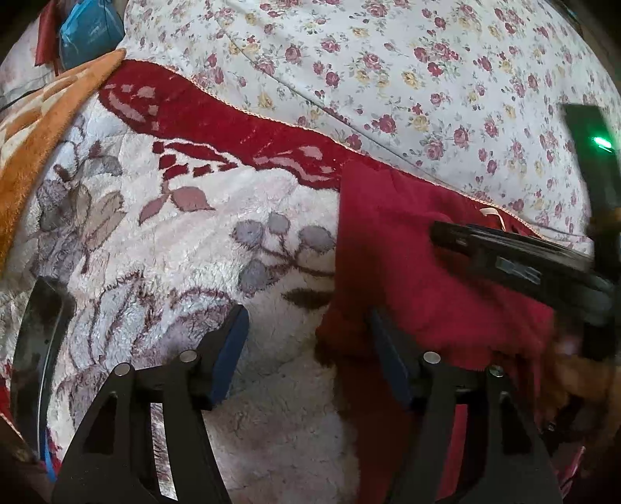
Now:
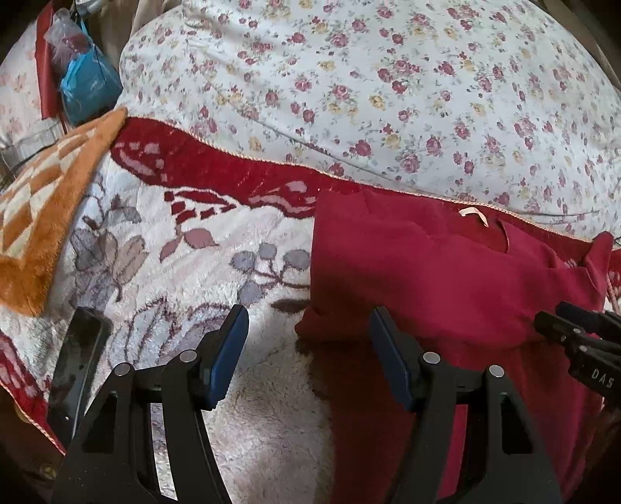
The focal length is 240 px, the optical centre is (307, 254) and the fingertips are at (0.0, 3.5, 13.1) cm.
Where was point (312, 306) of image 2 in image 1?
[337, 305]
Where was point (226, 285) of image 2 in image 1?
[224, 264]
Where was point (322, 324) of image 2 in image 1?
[350, 331]
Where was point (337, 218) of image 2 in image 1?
[365, 197]
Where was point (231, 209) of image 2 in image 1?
[231, 169]
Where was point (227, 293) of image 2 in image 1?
[226, 275]
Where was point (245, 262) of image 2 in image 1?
[251, 235]
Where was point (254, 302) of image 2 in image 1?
[260, 289]
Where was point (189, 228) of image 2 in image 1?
[178, 186]
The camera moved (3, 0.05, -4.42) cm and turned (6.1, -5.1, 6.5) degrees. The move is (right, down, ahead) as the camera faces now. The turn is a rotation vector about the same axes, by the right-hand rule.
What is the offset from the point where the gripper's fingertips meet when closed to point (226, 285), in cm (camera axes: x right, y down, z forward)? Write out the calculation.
In image 1: (224, 264)
Lens distortion: too large to triangulate
Estimated depth ≈ 18.5 cm
Right of the camera ≈ -6.6 cm
Down from the camera ≈ 2.5 cm
Offset = (right, down, depth) - fingertips = (-6.6, 2.5, 18.5) - (0.0, 3.5, 13.1) = (-6.6, -1.0, 5.4) cm
Between the fingers? no
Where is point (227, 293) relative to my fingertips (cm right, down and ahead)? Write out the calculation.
In image 1: (226, 275)
Lens distortion: too large to triangulate
Estimated depth ≈ 18.2 cm
Right of the camera ≈ -6.4 cm
Down from the camera ≈ 3.1 cm
Offset = (right, down, depth) - fingertips = (-6.4, 3.1, 18.2) - (0.0, 3.5, 13.1) = (-6.4, -0.4, 5.1) cm
Between the fingers? no
